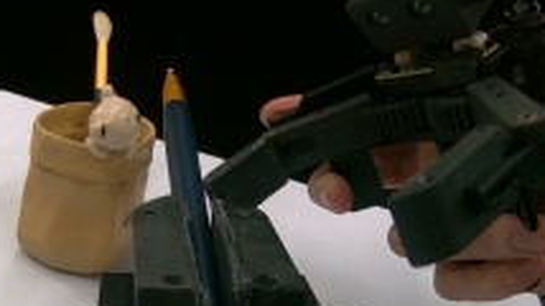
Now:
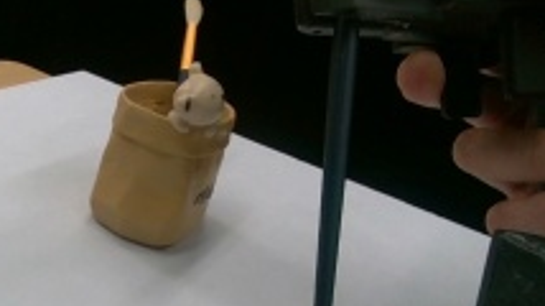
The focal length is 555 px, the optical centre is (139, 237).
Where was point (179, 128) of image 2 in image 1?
[98, 154]
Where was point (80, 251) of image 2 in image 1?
[11, 290]
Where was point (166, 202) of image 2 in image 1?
[95, 229]
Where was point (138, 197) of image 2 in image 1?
[65, 227]
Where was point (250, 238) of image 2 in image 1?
hidden
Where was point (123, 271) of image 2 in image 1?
out of view
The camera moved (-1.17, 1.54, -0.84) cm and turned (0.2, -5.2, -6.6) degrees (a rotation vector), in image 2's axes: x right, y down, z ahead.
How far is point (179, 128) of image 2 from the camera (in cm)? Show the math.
Same point in image 1: (98, 154)
Lens distortion: small
With the camera's turn undone = (98, 154) rotated by (-0.2, 5.2, 6.6) degrees = (158, 155)
Parallax in y = 155 - 128 = 27 px
Pixels from centre = 155 - 237 = -82 px
Depth = (focal length × move down - pixels from centre × move ahead) / parallax = (555 × 1.54 - (-82) × (-0.84)) / 27 = (854.7 - 68.88) / 27 = 785.82 / 27 = 29.1 cm
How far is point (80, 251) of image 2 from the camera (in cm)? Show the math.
Same point in image 1: (11, 290)
Lens distortion: small
With the camera's turn undone = (11, 290) rotated by (-0.2, 5.2, 6.6) degrees = (58, 279)
Parallax in y = 279 - 251 = 28 px
Pixels from centre = 279 - 237 = 42 px
Depth = (focal length × move down - pixels from centre × move ahead) / parallax = (555 × 1.54 - 42 × (-0.84)) / 28 = (854.7 - (-35.28)) / 28 = 889.98 / 28 = 31.8 cm
